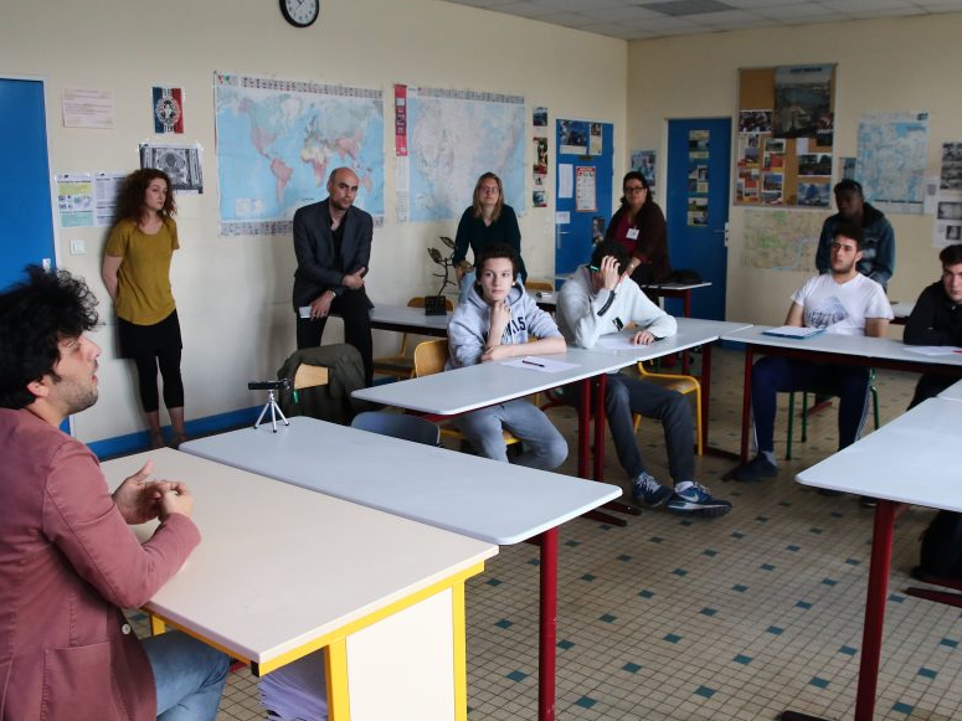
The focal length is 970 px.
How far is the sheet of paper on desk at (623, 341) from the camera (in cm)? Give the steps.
Edge pixels: (590, 348), (646, 343)
Physical size ≈ 27.6 cm
Size in pixels = sqrt((646 - 590)^2 + (348 - 343)^2) = 56 px
Distance = focal length * physical size / size in pixels = 970 * 27.6 / 56 = 478.1 cm
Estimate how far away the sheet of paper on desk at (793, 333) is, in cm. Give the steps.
Edge pixels: (764, 330), (820, 334)
Physical size ≈ 27.8 cm
Size in pixels = sqrt((820 - 764)^2 + (334 - 330)^2) = 56 px
Distance = focal length * physical size / size in pixels = 970 * 27.8 / 56 = 481.5 cm
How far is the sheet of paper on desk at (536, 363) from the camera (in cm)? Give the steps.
Edge pixels: (506, 361), (575, 367)
Physical size ≈ 29.2 cm
Size in pixels = sqrt((575 - 506)^2 + (367 - 361)^2) = 69 px
Distance = focal length * physical size / size in pixels = 970 * 29.2 / 69 = 410.5 cm
